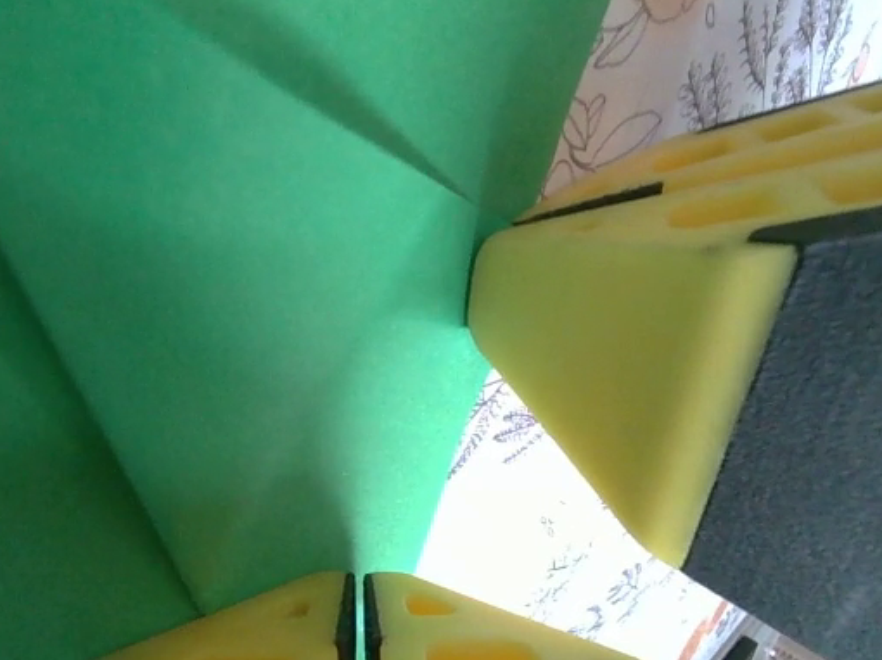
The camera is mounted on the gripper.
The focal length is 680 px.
* **sideways and up-down TCP shift to the sheet @ (x=134, y=249):** 1.9 cm left, then 5.6 cm up
